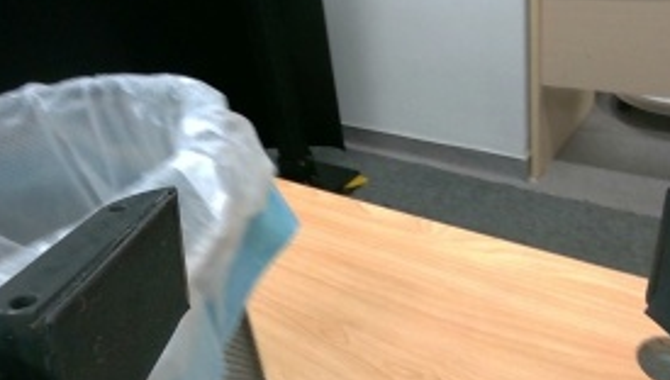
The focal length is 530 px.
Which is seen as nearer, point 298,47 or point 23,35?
point 23,35

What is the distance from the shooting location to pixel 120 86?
297mm

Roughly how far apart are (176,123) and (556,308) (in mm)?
356

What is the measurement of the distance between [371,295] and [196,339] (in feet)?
1.13

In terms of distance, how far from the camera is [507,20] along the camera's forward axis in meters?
1.46

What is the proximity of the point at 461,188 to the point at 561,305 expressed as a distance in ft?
4.23

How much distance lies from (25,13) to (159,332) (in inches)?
55.12

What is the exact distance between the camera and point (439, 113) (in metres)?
1.78

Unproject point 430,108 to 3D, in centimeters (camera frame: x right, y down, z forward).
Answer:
(32.8, -28.0, 179.3)

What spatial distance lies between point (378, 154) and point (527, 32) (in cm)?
75.4

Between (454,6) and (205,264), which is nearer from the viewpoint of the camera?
(205,264)

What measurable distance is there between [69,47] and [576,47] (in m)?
1.31

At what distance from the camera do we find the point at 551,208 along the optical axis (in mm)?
1536

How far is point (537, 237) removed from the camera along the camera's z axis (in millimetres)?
1446

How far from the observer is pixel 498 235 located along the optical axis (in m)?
1.48

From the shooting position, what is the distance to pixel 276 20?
1.59 meters

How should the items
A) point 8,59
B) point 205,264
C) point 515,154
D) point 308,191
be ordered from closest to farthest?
point 205,264 → point 308,191 → point 8,59 → point 515,154

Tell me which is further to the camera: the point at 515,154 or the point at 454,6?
the point at 515,154

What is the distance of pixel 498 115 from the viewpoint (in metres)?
1.65

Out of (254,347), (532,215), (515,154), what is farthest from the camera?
(515,154)

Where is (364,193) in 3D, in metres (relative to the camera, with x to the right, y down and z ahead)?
(0.103, 0.011, 1.804)

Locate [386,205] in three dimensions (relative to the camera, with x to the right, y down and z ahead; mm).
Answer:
(169, 50, 1719)

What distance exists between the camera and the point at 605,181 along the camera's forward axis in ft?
5.18
